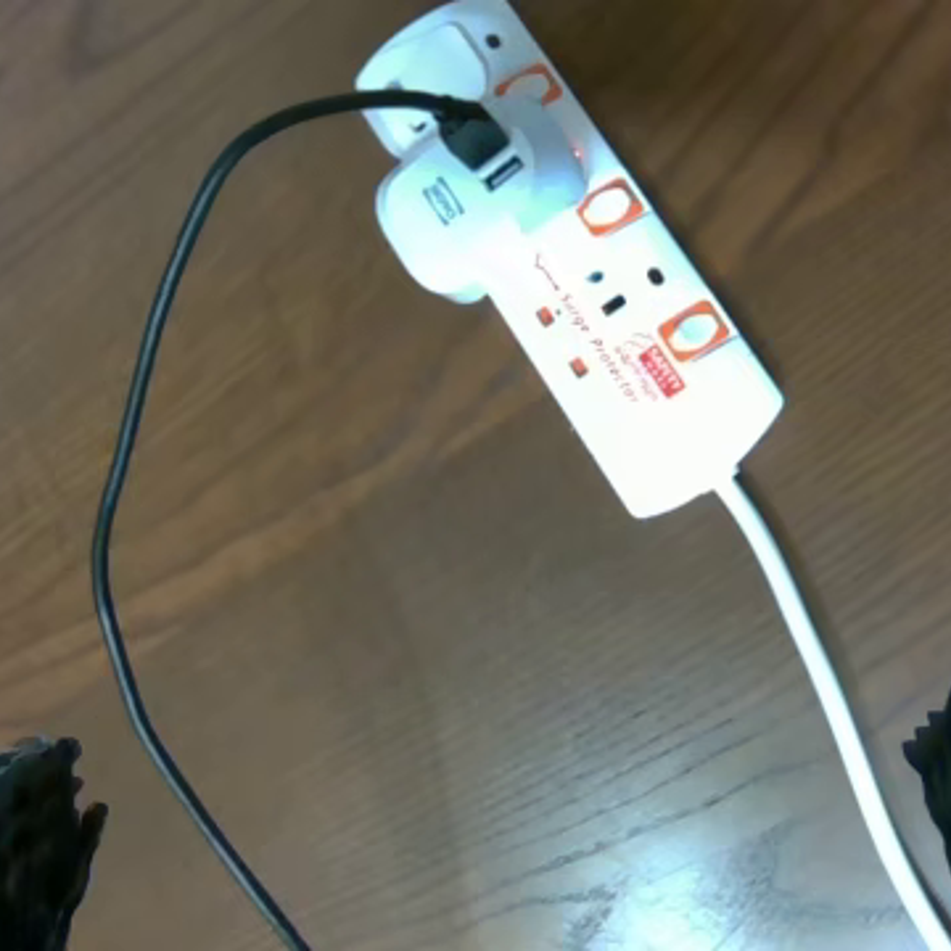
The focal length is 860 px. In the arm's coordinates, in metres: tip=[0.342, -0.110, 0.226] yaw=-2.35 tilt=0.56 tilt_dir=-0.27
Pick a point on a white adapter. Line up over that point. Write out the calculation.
White adapter: at (534, 233)
Where the gripper would land: (660, 596)
Offset right in the picture ≈ -0.036 m
Offset up in the picture ≈ 0.125 m
Picture right, in the arm's axes = (cos(yaw), sin(yaw)) = (cos(-2.35), sin(-2.35)) = (-0.703, -0.711)
Picture up, in the arm's axes = (-sin(yaw), cos(yaw)) = (0.711, -0.703)
Move = offset right · picture right + offset up · picture up = -0.036 · (-0.703, -0.711) + 0.125 · (0.711, -0.703) = (0.114, -0.062) m
New position = tip + move = (0.342, -0.110) + (0.114, -0.062) = (0.456, -0.172) m
Distance to move = √(0.114² + (-0.062)²) = 0.130 m
Lined up before the move (within 0.02 m)? 0.130 ≥ 0.02, so no
